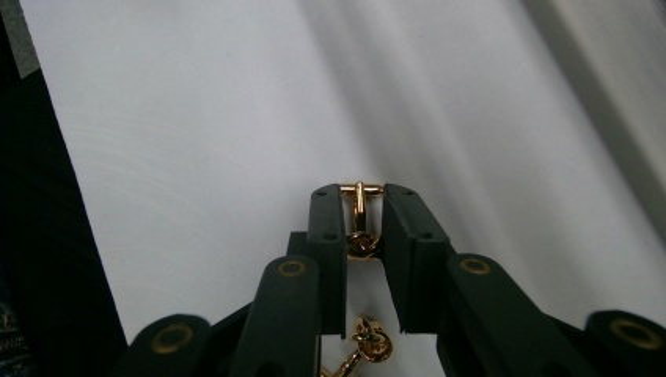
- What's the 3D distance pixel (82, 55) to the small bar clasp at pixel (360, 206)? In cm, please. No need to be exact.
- Best guess: 12 cm.
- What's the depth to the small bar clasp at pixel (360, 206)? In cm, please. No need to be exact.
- Maybe 9 cm.
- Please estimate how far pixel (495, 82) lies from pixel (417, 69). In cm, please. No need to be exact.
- Just about 3 cm.
